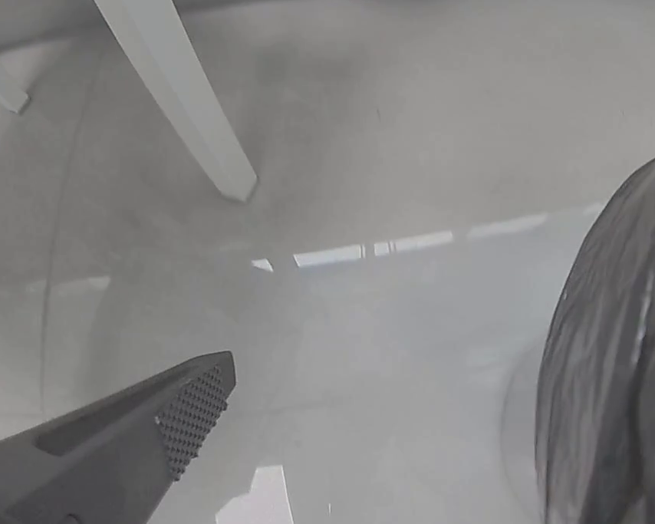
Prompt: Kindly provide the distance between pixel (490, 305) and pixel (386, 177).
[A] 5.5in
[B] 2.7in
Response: [A] 5.5in

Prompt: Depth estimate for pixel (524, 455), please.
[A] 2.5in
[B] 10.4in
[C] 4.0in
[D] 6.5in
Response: [B] 10.4in

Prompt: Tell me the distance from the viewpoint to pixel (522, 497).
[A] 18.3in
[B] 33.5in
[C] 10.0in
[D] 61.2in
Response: [C] 10.0in

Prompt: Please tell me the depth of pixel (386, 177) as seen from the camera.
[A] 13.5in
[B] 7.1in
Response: [A] 13.5in

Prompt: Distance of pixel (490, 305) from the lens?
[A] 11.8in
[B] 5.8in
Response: [A] 11.8in

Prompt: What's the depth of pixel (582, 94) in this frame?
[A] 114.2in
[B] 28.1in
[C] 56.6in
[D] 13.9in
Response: [D] 13.9in

